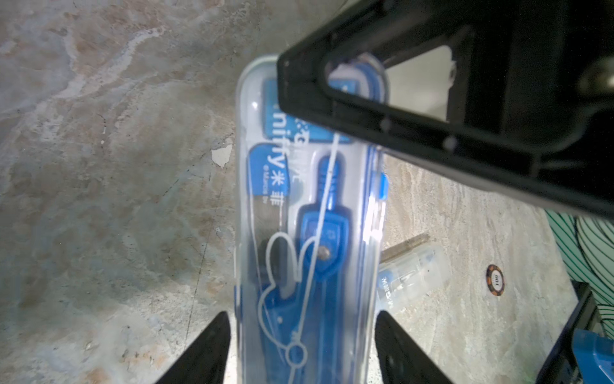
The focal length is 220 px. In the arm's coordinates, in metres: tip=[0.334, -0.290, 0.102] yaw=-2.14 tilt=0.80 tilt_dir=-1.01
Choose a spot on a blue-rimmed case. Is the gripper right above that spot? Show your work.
Blue-rimmed case: pixel (312, 188)
Where the gripper would land: (258, 287)
Error right in the picture ~ -0.009 m, after correcting for the viewing angle (in raw pixels, the point is right of the landing spot)
Error up in the picture ~ 0.047 m
Picture right, in the arm's axes = (cos(yaw), sin(yaw)) = (cos(-2.14), sin(-2.14)) = (-0.539, -0.842)
Picture up, in the arm's axes = (-sin(yaw), cos(yaw)) = (0.842, -0.539)
Move = error right * picture right + error up * picture up = -0.009 * (-0.539, -0.842) + 0.047 * (0.842, -0.539) = (0.044, -0.018) m
New position = tip + move = (0.334, -0.290) + (0.044, -0.018) = (0.378, -0.308) m
Length of the move = sqrt(0.044**2 + (-0.018)**2) = 0.048 m
Lined up (within 0.02 m)? 0.048 >= 0.02, so no
